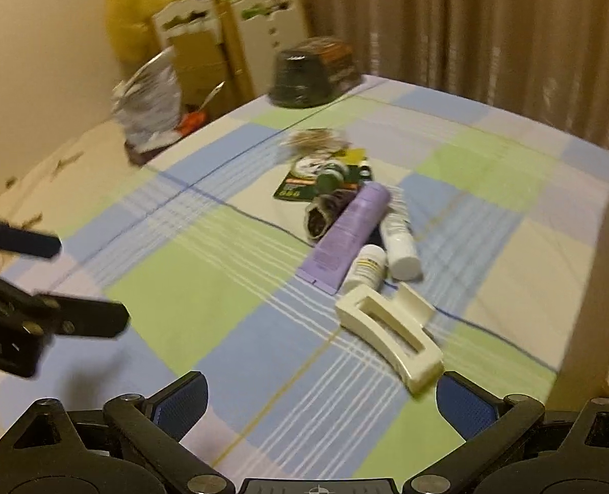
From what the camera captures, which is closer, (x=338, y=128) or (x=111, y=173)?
(x=338, y=128)

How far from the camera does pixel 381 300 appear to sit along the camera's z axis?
0.263 metres

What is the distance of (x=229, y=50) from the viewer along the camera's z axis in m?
1.081

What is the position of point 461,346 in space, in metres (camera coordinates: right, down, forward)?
(0.115, 0.071, 0.256)

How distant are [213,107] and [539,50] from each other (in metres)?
1.185

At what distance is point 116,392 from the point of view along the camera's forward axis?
25.4 cm

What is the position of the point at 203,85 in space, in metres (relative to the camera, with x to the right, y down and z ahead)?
(-0.344, -0.559, 1.197)

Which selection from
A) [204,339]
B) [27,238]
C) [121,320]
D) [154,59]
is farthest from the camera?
[154,59]

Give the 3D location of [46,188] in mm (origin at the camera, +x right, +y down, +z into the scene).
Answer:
(-942, -237, 1160)

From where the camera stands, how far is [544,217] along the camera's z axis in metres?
0.351

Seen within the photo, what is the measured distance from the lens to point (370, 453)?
0.207m

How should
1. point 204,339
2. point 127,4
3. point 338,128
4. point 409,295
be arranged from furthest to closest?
point 127,4 → point 338,128 → point 204,339 → point 409,295

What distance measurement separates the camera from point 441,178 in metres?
0.417

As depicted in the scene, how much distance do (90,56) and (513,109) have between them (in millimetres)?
1746

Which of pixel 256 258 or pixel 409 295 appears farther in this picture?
pixel 256 258

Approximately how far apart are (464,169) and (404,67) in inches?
49.17

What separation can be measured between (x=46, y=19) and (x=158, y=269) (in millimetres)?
1499

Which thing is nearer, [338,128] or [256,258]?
[256,258]

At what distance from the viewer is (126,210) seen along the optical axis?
0.443 m

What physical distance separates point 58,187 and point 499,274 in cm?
135.5

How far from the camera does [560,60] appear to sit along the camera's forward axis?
1.015 meters

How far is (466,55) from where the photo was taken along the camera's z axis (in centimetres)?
126.1

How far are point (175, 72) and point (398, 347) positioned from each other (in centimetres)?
120.8
